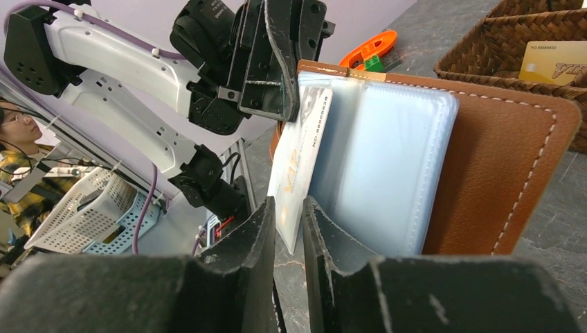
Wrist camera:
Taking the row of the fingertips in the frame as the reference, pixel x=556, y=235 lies below it.
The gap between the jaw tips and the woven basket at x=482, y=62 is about 37.5 cm.
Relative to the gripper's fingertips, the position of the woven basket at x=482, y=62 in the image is higher.
